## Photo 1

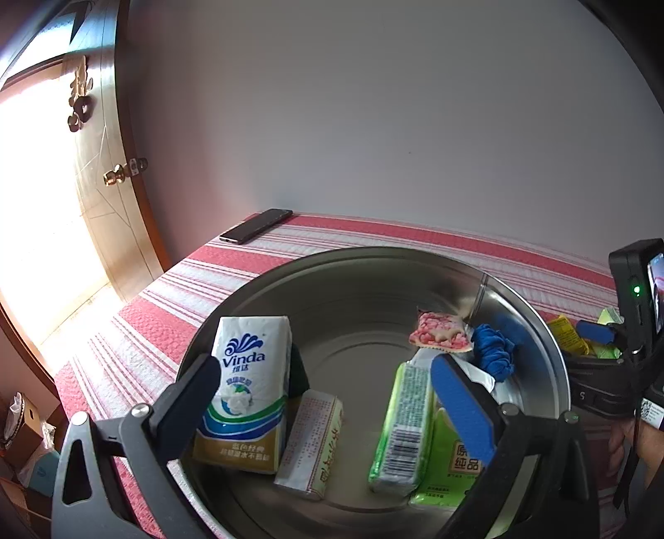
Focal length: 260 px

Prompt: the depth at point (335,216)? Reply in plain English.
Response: It's about 505 millimetres away.

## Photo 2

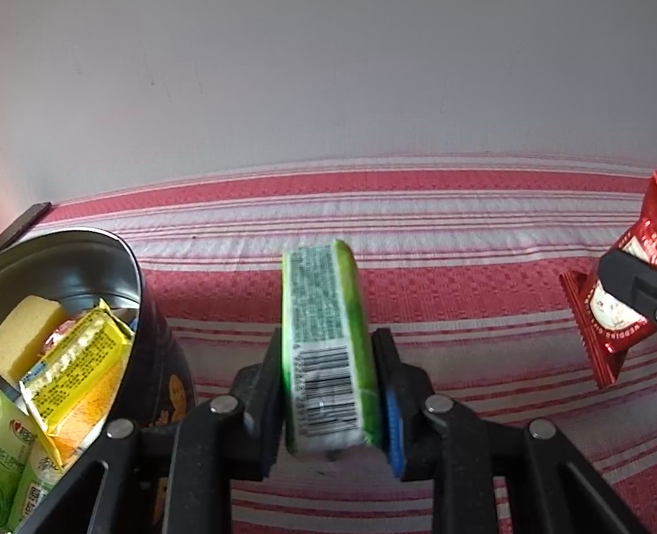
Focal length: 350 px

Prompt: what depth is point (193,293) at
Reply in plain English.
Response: I'd say 238 millimetres.

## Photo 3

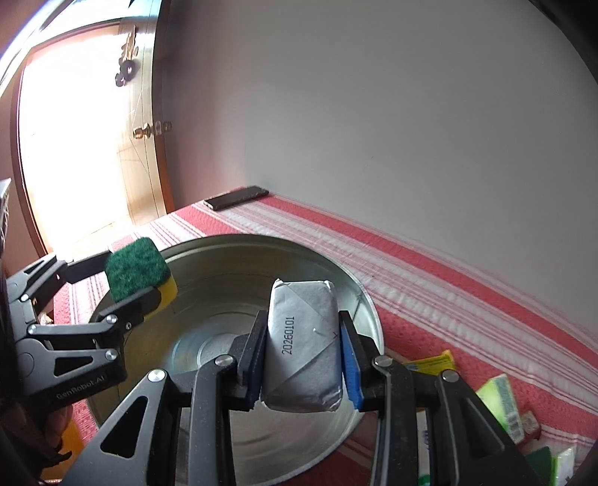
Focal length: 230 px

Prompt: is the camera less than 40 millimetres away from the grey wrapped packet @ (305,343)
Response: nope

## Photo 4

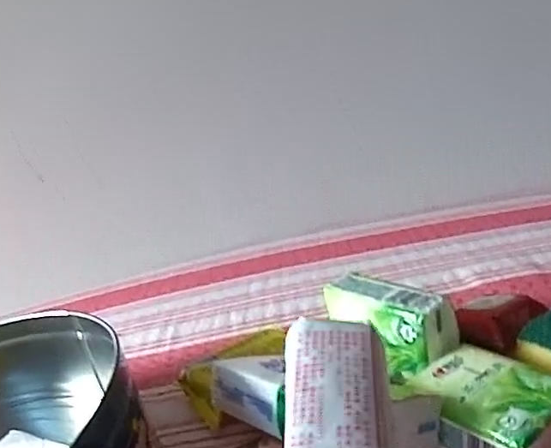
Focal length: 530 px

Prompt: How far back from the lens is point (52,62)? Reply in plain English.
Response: It's 506 millimetres away.

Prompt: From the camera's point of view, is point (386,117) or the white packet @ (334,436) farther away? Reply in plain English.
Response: Point (386,117) is more distant.

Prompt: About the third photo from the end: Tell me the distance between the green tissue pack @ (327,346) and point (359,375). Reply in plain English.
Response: Best guess: 14 millimetres.

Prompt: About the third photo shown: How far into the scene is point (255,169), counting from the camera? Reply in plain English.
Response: 582 millimetres or so.

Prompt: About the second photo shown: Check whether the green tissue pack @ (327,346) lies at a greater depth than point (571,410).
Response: nope

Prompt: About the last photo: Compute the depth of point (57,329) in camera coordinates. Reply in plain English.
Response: Roughly 306 millimetres from the viewpoint.

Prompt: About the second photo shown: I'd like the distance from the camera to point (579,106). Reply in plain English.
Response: Approximately 333 millimetres.

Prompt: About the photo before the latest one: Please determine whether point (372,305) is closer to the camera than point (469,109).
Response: yep

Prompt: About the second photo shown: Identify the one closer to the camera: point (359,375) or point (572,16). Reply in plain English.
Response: Point (359,375) is nearer.

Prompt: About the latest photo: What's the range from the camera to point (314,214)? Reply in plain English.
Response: The depth is 563 millimetres.

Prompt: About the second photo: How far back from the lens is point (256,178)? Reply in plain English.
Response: Point (256,178) sits about 382 millimetres away.

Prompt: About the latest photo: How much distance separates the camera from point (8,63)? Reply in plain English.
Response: Depth: 502 millimetres.

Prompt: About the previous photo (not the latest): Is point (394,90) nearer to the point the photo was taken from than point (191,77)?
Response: yep

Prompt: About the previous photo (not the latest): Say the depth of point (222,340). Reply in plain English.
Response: Its depth is about 217 millimetres.

